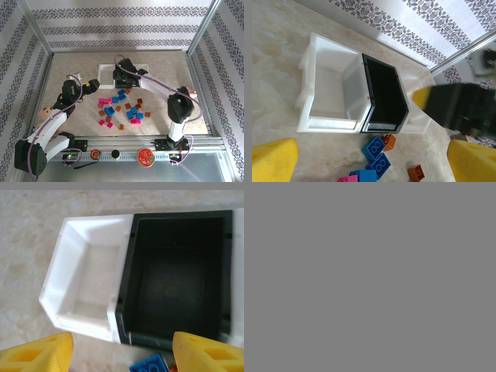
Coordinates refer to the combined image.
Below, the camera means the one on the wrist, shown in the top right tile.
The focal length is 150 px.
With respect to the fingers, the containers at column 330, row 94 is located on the left.
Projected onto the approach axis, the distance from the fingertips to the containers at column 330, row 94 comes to 23 cm.
